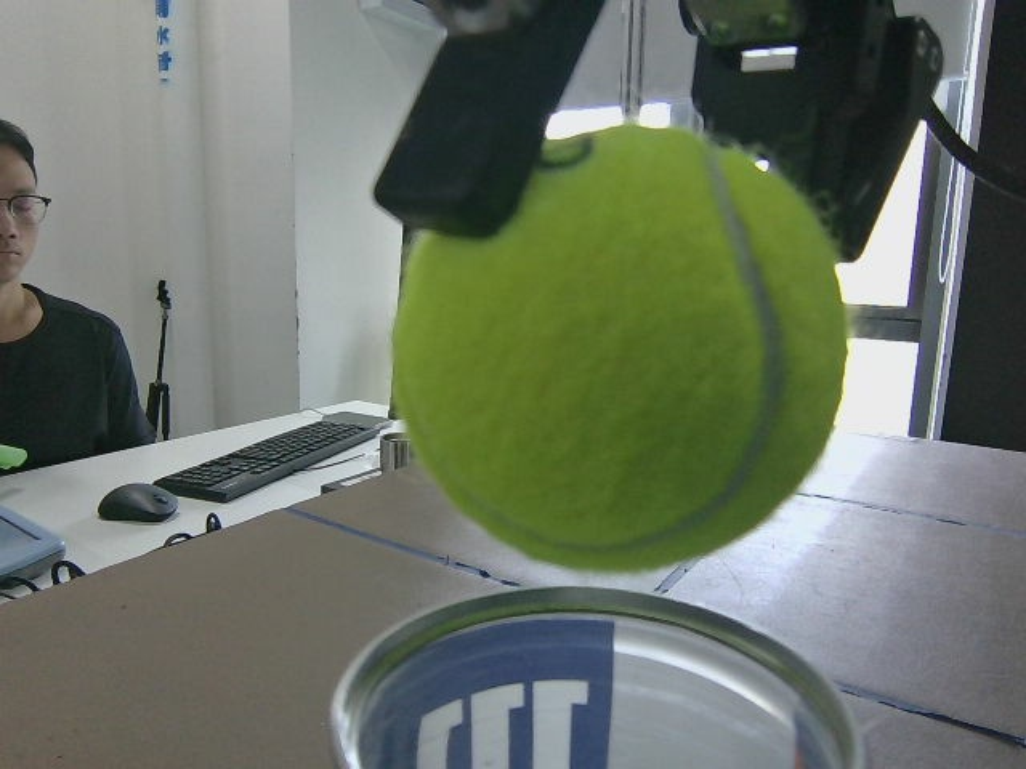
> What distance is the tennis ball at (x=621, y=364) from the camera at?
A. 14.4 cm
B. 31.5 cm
A
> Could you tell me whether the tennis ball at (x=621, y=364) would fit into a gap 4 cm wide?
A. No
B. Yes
A
